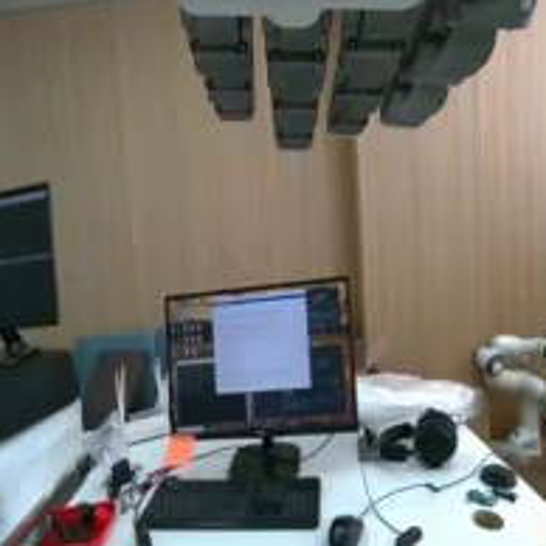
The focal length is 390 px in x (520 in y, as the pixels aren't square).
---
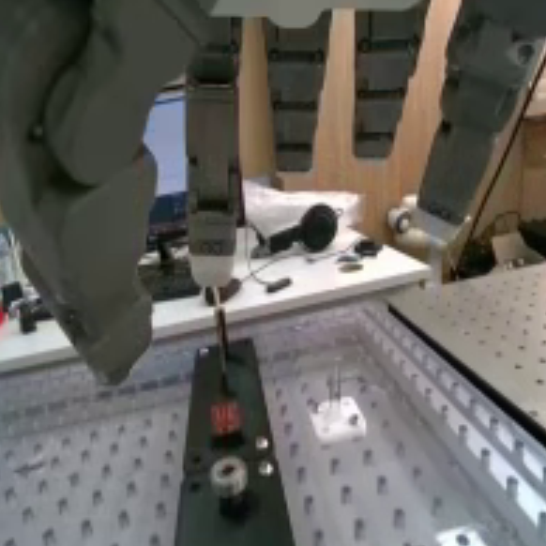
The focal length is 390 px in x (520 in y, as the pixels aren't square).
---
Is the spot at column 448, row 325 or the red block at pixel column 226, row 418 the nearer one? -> red block at pixel column 226, row 418
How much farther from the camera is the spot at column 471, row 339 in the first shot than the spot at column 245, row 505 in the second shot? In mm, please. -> 2395
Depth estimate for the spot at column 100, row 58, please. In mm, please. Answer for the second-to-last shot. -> 2715
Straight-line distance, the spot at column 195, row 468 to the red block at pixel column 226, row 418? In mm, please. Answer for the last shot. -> 46
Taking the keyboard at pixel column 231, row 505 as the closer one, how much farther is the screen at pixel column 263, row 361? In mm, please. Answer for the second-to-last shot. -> 161
